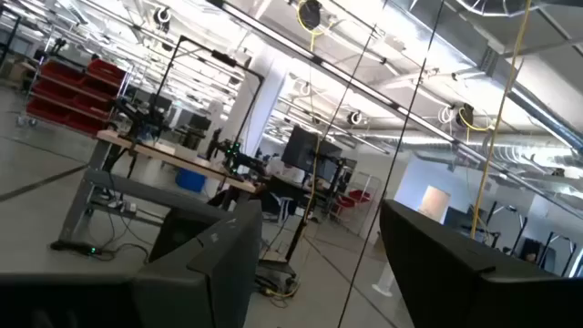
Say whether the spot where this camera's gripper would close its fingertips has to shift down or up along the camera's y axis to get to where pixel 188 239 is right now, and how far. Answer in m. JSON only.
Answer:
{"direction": "down", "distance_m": 0.508}

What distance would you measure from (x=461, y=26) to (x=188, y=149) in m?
2.859

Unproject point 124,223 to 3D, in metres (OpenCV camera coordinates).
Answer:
(-1.598, 0.533, 2.762)

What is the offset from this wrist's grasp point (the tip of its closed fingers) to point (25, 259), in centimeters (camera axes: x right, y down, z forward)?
(-164.4, 54.0, 166.5)

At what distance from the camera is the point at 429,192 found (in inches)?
185.28

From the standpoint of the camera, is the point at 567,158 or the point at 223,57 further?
the point at 567,158

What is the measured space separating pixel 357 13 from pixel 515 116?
9.695ft

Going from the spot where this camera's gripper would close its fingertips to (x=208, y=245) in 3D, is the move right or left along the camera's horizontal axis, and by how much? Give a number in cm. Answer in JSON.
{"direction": "left", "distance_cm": 3.1}

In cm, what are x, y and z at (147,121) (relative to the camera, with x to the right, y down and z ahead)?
(-116.0, -36.1, 232.2)

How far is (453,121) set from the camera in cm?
492.0

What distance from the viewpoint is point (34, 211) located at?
7.706 feet

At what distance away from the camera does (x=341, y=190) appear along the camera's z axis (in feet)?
19.533

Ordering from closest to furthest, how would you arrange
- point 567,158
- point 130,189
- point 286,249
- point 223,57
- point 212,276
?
point 212,276
point 130,189
point 223,57
point 286,249
point 567,158

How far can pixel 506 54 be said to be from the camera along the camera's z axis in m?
3.175

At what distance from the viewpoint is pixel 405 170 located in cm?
548.1

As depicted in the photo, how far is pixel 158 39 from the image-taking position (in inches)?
176.38

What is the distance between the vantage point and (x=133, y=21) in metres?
4.499

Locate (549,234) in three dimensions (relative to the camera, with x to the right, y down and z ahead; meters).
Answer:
(4.161, 1.095, 4.740)

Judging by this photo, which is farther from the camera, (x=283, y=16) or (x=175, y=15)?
(x=175, y=15)

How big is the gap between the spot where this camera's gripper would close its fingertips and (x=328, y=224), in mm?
6156

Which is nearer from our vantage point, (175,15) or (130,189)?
(130,189)

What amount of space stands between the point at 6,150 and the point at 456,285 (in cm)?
469.8

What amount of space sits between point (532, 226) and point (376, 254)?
2577 millimetres

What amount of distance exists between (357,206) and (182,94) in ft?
12.285

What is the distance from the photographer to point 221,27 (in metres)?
4.189

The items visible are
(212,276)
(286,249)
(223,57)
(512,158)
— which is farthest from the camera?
(512,158)

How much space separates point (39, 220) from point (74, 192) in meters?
0.800
